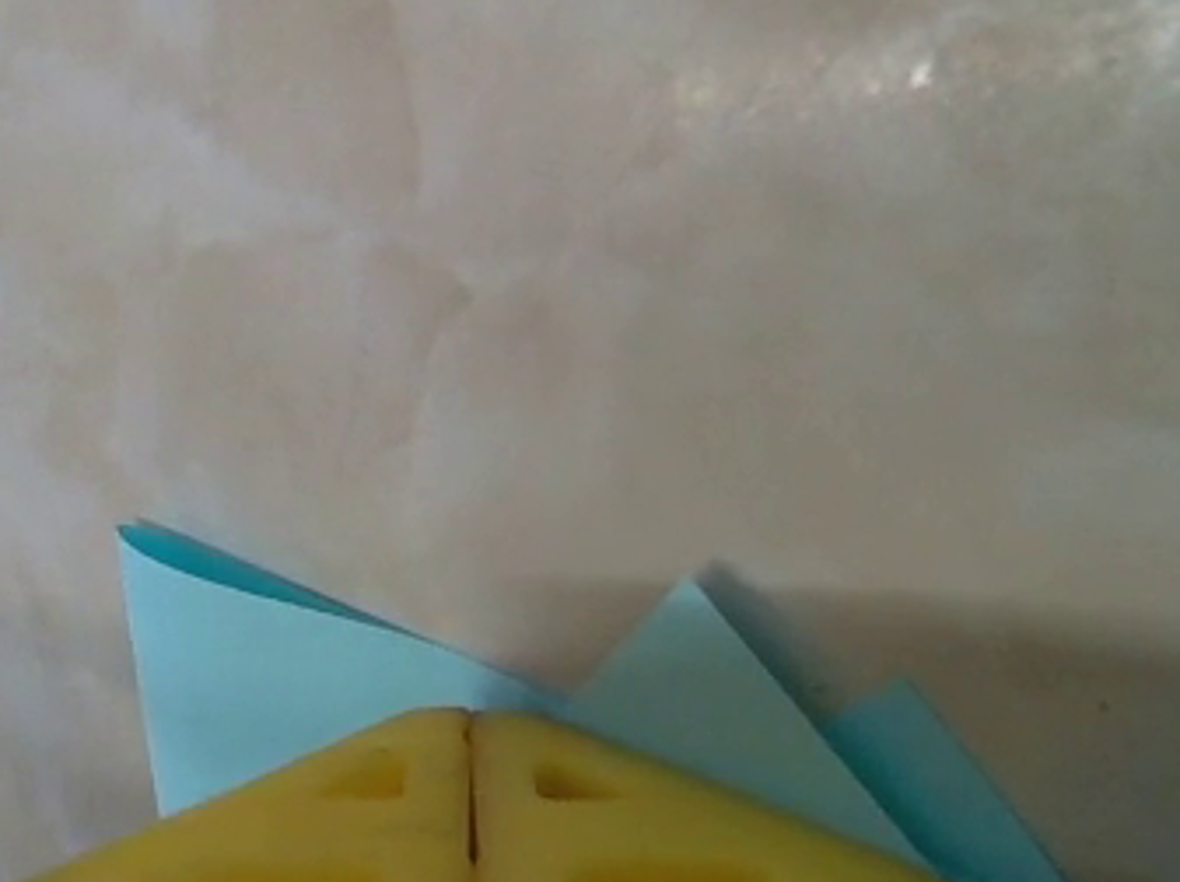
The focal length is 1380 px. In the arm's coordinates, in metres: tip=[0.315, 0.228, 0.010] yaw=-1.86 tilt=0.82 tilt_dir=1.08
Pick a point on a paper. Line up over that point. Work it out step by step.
Paper: pixel (260, 670)
Spot straight below the gripper: (490, 769)
Gap right in the picture: about -0.024 m
Gap up in the picture: about -0.003 m
Picture right, in the arm's axes = (cos(yaw), sin(yaw)) = (cos(-1.86), sin(-1.86)) = (-0.285, -0.958)
Picture up, in the arm's axes = (-sin(yaw), cos(yaw)) = (0.958, -0.285)
Move = gap right * picture right + gap up * picture up = -0.024 * (-0.285, -0.958) + (-0.003) * (0.958, -0.285) = (0.004, 0.024) m
Goal = tip + move = (0.315, 0.228) + (0.004, 0.024) = (0.319, 0.252) m
Distance to move = sqrt(0.004^2 + 0.024^2) = 0.024 m
Lined up to begin with (within 0.02 m)? 0.024 >= 0.02, so no
